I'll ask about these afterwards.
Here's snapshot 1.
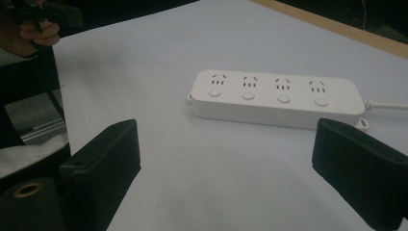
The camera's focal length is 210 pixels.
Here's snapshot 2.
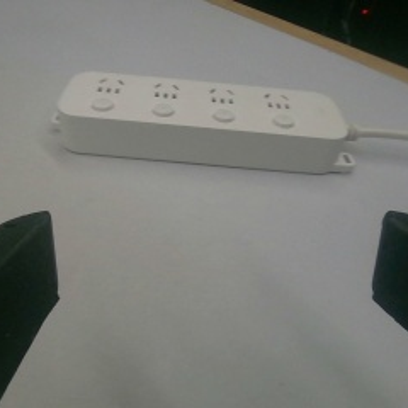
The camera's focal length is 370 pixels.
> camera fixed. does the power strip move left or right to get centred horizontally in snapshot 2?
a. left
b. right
b
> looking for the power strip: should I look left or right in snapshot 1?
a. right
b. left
a
